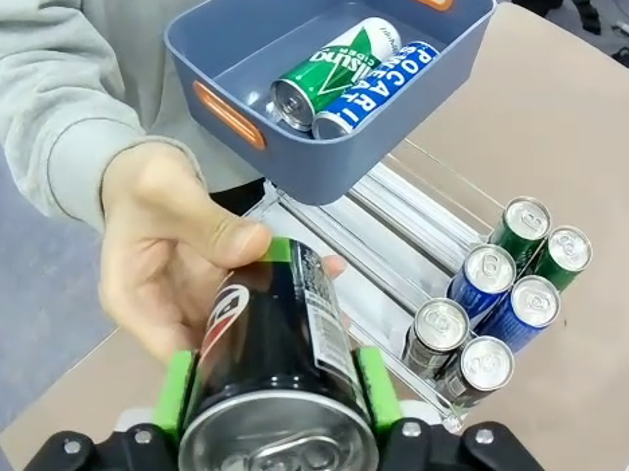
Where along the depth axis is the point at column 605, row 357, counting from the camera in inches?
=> 20.8 inches
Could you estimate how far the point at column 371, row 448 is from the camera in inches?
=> 4.2 inches
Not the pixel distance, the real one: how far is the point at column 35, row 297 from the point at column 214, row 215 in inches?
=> 67.0 inches
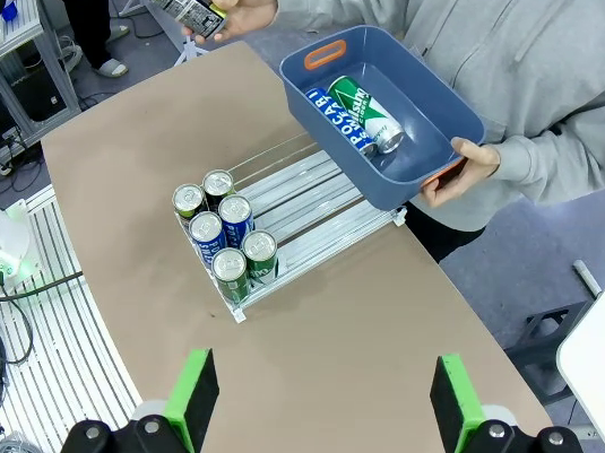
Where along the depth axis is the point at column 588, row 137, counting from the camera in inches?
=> 19.8 inches
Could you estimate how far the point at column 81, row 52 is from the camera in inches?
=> 85.9 inches
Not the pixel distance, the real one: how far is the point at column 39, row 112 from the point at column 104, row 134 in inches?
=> 50.1 inches
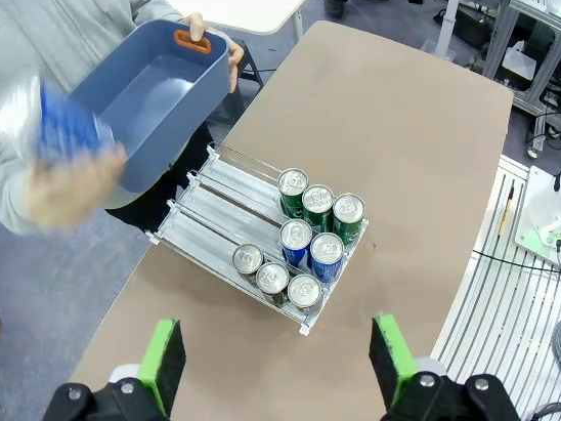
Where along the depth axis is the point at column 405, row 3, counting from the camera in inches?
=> 91.7 inches
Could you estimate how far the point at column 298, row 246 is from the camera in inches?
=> 22.2 inches
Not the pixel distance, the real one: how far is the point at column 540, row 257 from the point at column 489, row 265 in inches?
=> 6.2 inches
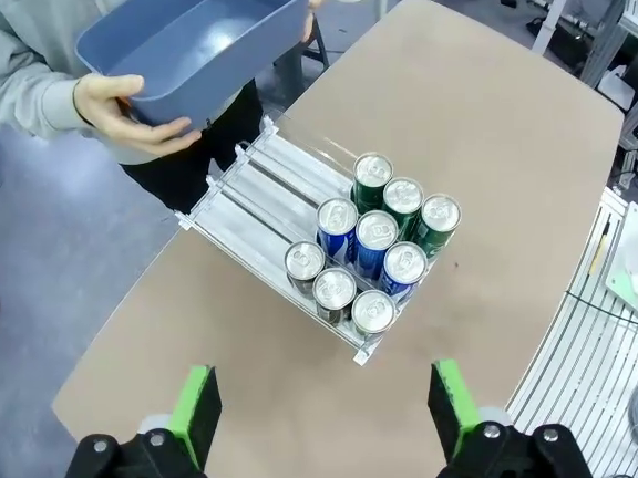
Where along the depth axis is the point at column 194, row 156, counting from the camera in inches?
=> 33.2 inches
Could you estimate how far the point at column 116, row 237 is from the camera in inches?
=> 65.4 inches
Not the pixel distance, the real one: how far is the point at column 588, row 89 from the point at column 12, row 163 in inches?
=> 107.7 inches
